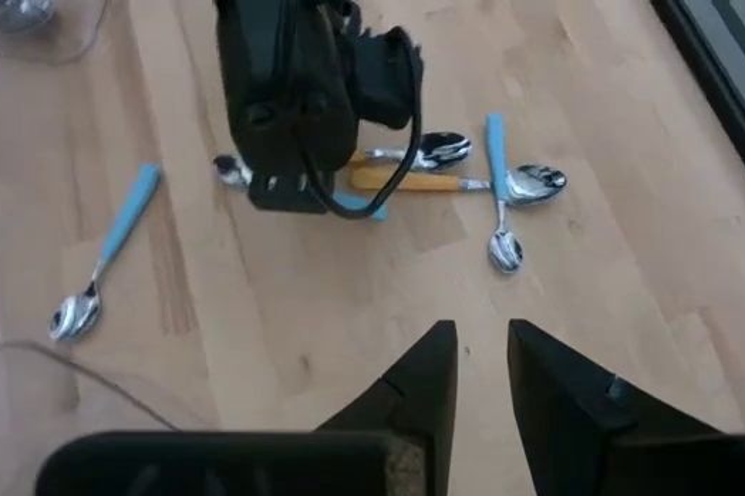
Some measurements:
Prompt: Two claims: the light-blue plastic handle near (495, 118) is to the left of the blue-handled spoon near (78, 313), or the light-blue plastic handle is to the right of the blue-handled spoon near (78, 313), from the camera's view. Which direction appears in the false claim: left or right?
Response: left

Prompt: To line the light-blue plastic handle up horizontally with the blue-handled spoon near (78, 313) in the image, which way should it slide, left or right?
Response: left

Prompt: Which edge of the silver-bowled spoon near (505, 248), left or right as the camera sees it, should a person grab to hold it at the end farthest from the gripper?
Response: right

